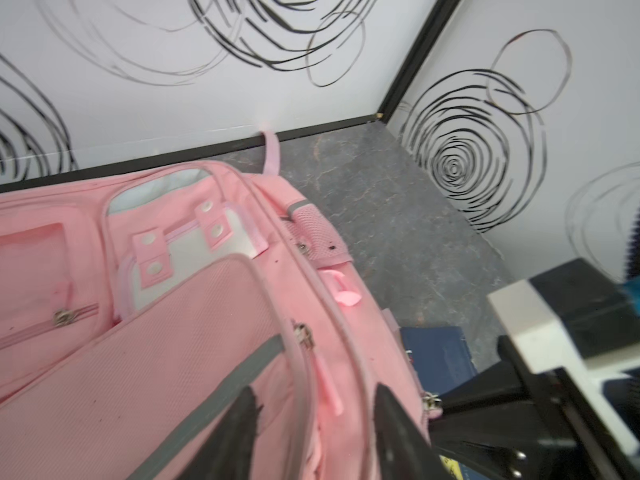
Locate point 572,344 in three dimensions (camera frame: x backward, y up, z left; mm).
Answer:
(-116, -42, -109)

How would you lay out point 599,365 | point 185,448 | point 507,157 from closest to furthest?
point 599,365 < point 185,448 < point 507,157

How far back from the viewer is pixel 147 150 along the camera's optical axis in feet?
1.310

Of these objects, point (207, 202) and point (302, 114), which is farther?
point (302, 114)

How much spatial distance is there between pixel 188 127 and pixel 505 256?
0.657 meters

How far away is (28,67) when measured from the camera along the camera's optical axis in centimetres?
26.9

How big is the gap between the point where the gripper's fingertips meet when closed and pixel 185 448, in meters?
0.098

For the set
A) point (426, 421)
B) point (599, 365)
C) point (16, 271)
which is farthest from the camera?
point (16, 271)

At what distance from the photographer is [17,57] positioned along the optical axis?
10.24 inches

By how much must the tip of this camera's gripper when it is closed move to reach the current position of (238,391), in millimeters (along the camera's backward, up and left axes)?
(-47, -23, 41)

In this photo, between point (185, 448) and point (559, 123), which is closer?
point (185, 448)

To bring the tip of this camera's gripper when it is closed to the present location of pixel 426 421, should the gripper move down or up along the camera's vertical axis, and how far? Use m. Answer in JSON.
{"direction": "down", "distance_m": 0.063}

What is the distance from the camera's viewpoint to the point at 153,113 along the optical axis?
1.212ft

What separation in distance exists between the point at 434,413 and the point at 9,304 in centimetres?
32.9

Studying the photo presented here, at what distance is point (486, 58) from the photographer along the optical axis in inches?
19.85

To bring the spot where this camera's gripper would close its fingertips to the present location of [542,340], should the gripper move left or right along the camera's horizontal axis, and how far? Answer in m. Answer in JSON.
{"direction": "right", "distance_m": 0.100}

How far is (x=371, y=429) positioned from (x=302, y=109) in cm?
51.3

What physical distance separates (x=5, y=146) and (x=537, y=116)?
2.502ft

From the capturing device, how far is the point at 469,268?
19.35 inches

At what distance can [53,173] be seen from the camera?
1.139 feet

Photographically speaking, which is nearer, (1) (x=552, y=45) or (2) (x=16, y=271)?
(2) (x=16, y=271)

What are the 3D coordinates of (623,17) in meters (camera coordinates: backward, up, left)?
(-0.373, 0.283, -0.411)

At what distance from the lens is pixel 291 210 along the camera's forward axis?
28.4 cm

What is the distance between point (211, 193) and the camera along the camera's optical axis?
0.267 metres

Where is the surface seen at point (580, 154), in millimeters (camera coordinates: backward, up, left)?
(-445, 131, -426)

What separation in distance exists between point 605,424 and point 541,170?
18.90 inches

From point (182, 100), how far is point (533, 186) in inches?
24.17
